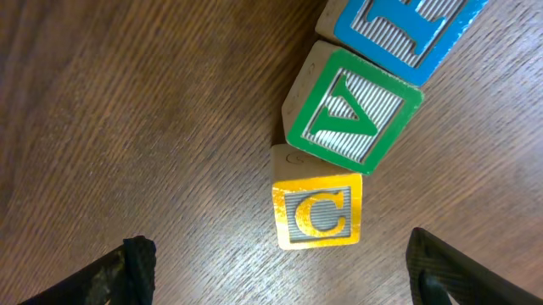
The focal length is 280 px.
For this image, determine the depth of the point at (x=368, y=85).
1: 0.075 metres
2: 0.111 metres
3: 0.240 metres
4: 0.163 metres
1: 0.075 metres
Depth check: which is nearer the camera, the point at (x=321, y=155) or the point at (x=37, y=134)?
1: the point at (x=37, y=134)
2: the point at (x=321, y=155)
2: the point at (x=321, y=155)
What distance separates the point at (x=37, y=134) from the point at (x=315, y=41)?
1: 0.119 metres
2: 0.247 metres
1: 0.119 metres
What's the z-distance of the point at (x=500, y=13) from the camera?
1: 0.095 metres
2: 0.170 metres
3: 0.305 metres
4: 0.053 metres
1: 0.095 metres
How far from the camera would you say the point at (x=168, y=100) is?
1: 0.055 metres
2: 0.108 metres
2: 0.108 metres
